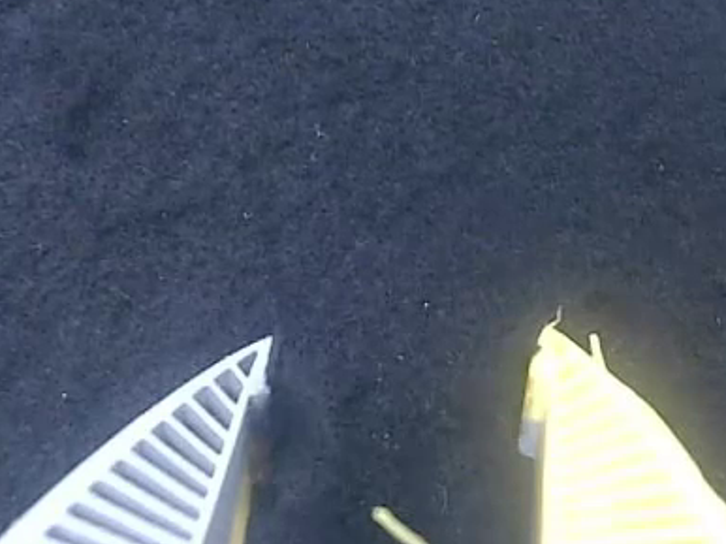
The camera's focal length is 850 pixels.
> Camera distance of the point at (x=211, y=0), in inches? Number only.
8.2
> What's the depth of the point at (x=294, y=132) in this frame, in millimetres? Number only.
199
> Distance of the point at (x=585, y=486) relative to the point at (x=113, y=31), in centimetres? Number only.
15.2
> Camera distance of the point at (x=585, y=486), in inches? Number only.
4.1
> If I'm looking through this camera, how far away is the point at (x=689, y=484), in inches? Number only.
3.9
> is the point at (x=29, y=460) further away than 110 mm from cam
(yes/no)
yes
